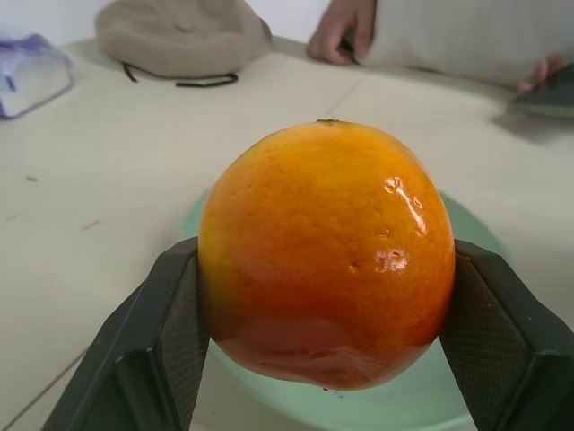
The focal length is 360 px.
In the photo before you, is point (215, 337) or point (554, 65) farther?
point (554, 65)

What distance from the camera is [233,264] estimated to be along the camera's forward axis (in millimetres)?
74

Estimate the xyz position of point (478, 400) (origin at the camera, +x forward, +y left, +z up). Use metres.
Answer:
(0.071, -0.039, -0.038)

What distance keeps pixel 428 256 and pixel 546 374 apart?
0.090 ft

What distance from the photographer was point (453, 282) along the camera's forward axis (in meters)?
0.081

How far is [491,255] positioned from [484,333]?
0.019 metres

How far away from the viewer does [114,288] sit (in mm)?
209

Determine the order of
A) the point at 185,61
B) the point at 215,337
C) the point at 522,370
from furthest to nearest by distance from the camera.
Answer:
the point at 185,61 → the point at 215,337 → the point at 522,370

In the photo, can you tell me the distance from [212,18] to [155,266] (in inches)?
21.17

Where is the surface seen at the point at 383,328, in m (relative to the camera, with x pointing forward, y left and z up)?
(0.069, -0.019, -0.022)

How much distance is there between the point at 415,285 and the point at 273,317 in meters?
0.029

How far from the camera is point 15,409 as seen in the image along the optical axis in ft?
0.527

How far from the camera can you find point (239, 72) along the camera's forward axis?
1.643 feet

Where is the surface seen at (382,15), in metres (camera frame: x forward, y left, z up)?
(0.532, -0.146, 0.304)

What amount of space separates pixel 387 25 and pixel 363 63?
6.3cm

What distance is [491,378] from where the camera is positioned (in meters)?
0.067

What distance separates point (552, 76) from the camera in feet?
1.417

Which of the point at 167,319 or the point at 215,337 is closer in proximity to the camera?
the point at 167,319

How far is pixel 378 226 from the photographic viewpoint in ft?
0.229

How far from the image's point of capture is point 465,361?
77 millimetres

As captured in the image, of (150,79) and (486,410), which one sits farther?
(150,79)

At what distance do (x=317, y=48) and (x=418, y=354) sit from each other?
0.568m

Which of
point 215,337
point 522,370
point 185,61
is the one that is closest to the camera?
point 522,370
